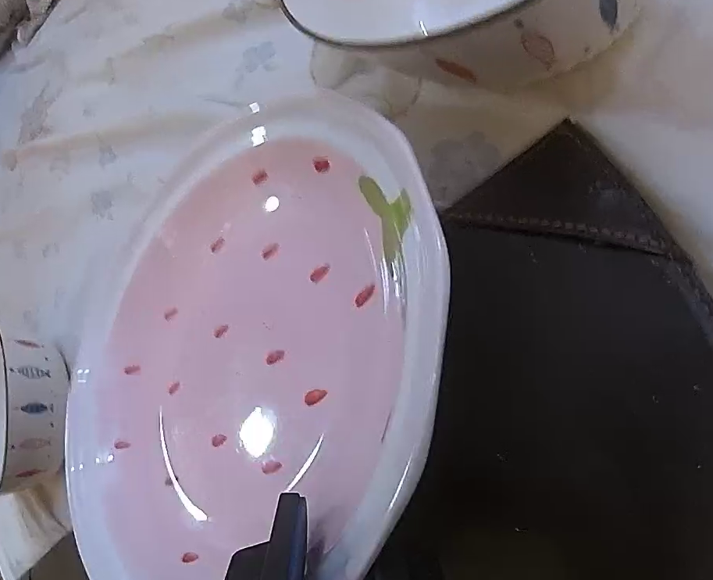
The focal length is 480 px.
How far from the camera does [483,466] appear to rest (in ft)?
0.390

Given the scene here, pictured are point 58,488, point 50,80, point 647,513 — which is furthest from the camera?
point 50,80

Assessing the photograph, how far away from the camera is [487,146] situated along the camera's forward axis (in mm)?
138

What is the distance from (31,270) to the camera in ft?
1.064

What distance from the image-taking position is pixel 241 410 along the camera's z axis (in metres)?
0.158

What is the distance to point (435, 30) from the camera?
0.324ft

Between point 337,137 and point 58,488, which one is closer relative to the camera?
point 337,137

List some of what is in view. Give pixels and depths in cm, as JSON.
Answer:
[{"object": "pink strawberry plate", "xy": [258, 352], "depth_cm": 16.0}, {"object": "dark mat", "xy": [602, 416], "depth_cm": 10.5}]

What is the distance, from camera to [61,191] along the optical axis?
310 mm

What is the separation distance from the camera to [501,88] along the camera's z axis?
13.1 centimetres

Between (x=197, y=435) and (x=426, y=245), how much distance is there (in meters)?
0.115

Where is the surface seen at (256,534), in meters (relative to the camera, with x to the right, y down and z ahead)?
(-0.032, 0.076, 0.135)

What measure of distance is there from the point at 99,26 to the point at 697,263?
0.477 meters

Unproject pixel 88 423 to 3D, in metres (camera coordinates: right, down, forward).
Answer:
(-0.121, 0.055, 0.186)

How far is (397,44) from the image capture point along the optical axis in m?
0.105

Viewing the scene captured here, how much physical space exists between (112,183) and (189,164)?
111mm

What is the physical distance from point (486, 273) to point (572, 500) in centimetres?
6.5

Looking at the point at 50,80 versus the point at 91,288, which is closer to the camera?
the point at 91,288
